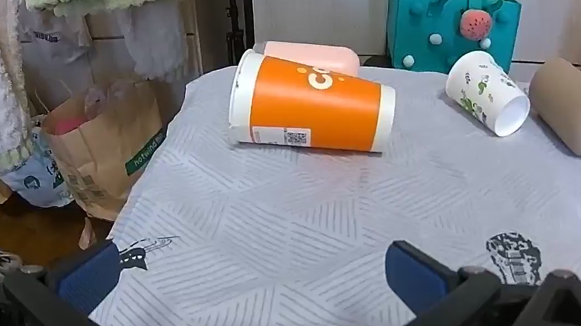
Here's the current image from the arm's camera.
To help a person at the camera spot the brown tumbler, should I tell them it's left or right of the orange paper cup located at column 312, row 104? Format: JSON
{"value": "right"}
Once the photo is flipped top to bottom, which side of the frame holds the white patterned paper cup located at column 488, row 93, right or left? Format: JSON
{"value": "right"}
Starting above the orange paper cup located at column 312, row 104, does the gripper need to move right in the image to reach the brown tumbler? Format: JSON
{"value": "yes"}
Of the two upright gridlines in a rule-of-thirds overlay, which one, left or right, is more distant from the white patterned paper cup located at column 488, row 93? Format: JSON
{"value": "left"}
